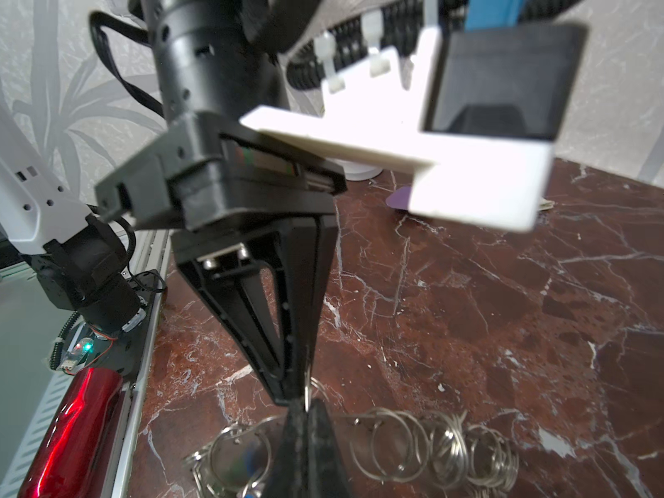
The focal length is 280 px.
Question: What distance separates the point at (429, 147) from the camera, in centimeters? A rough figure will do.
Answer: 8 centimeters

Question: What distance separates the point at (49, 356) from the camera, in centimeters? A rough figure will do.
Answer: 35 centimeters

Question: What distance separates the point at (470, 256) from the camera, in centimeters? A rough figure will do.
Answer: 38 centimeters

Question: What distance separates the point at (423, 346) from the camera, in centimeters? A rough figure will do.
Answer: 30 centimeters

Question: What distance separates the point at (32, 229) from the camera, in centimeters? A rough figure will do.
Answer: 25 centimeters

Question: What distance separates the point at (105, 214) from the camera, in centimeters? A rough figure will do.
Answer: 9 centimeters

